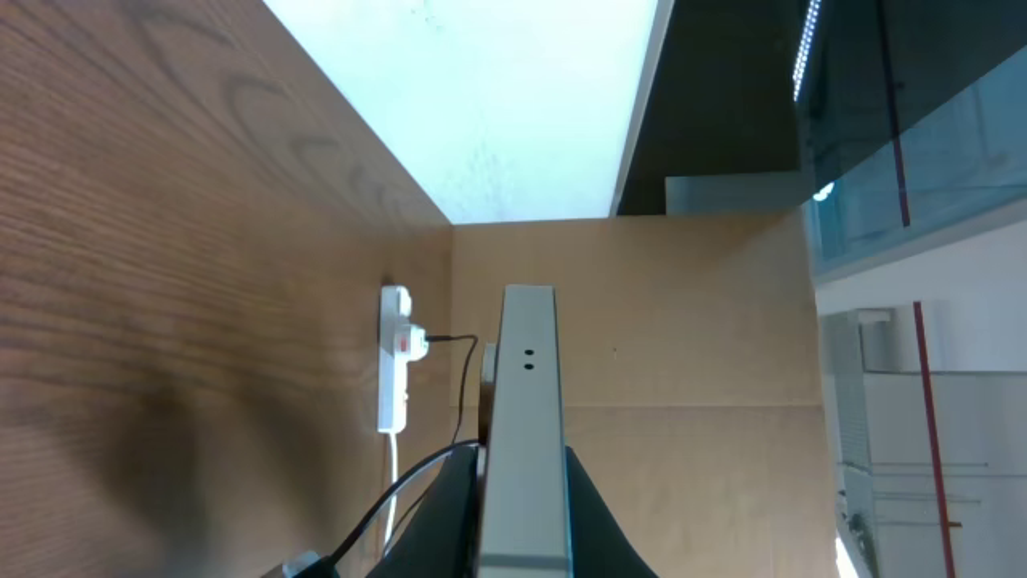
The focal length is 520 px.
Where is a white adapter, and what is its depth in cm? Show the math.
Position in the image: (401, 336)
Endpoints: (402, 429), (404, 288)
Size in pixels = sqrt((404 - 402)^2 + (429 - 288)^2) = 141 px
Real size ≈ 20.3 cm
Distance = focal length * real size / size in pixels = 520 * 20.3 / 141 = 74.9 cm
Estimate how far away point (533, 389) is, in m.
0.092
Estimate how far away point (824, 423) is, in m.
1.019
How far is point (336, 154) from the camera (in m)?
0.611
